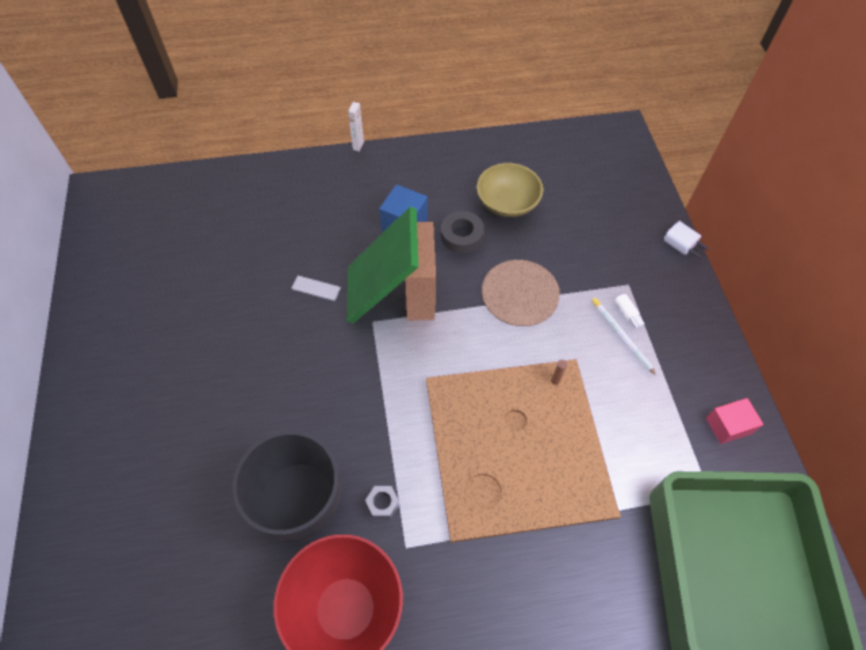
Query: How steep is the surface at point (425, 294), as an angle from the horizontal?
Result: 90°
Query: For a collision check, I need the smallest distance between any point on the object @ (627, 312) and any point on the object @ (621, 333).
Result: 1.5 cm
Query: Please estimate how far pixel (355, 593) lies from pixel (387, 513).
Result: 8.7 cm
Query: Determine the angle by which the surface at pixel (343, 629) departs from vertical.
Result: 90°
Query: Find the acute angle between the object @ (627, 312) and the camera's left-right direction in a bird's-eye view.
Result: 67°
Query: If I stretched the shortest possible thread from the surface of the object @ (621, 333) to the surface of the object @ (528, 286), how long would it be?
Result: 4.2 cm
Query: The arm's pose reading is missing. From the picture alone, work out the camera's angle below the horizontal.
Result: 60°
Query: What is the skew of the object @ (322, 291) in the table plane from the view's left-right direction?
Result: 17°
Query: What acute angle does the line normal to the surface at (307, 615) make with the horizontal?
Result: 32°
